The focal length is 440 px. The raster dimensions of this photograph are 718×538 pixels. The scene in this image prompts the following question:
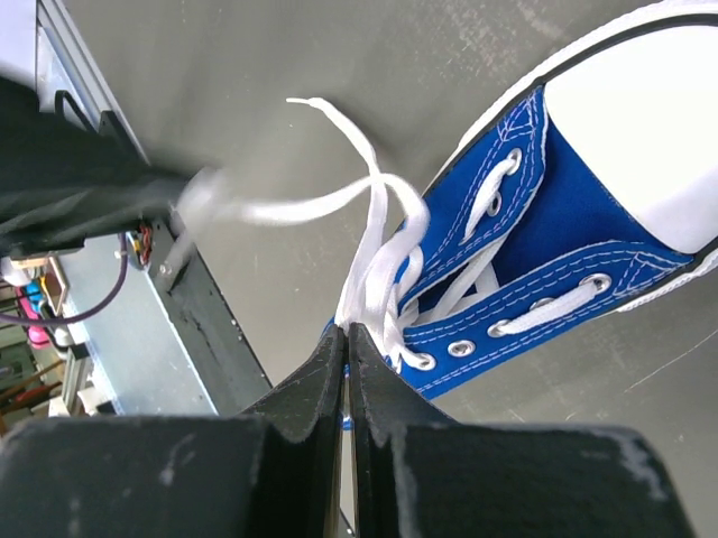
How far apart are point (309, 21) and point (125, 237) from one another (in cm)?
38.8

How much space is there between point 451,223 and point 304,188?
0.132m

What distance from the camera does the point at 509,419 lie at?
0.746 ft

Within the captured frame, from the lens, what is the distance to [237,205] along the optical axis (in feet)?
1.153

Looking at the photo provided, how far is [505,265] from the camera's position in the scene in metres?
0.164

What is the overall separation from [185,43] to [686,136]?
0.349 meters

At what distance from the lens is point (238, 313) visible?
1.292 ft

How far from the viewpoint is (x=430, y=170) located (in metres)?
0.223

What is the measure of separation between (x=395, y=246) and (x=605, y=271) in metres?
0.070

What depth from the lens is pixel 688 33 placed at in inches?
4.49

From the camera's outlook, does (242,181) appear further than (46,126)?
Yes

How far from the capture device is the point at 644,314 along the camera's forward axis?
6.80 inches

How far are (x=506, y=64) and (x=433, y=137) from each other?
0.046 metres

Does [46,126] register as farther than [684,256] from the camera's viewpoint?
Yes

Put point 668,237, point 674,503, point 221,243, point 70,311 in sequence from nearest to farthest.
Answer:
point 674,503 → point 668,237 → point 221,243 → point 70,311

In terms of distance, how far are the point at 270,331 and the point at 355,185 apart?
0.161m

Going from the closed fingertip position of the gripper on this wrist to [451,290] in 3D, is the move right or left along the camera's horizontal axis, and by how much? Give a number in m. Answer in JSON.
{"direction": "right", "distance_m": 0.039}

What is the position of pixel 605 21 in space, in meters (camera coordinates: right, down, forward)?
(0.089, -0.091, 0.158)

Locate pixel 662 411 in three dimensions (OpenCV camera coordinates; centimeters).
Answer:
(12.4, 5.7, 17.7)

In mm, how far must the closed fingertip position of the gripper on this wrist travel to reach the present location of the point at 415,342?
29

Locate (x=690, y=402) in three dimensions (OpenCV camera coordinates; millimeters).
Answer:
(129, 51, 169)

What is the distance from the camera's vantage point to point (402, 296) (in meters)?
0.175

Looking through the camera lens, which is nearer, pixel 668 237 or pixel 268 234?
pixel 668 237

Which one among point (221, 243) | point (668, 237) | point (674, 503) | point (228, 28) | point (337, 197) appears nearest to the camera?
point (674, 503)

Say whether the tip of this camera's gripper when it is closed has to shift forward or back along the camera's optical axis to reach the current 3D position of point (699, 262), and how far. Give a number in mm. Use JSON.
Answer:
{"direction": "back", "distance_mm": 19}

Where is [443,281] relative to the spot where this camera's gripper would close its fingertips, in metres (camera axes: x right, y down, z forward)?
(0.038, -0.016, 0.028)

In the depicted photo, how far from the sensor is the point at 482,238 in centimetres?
16.2
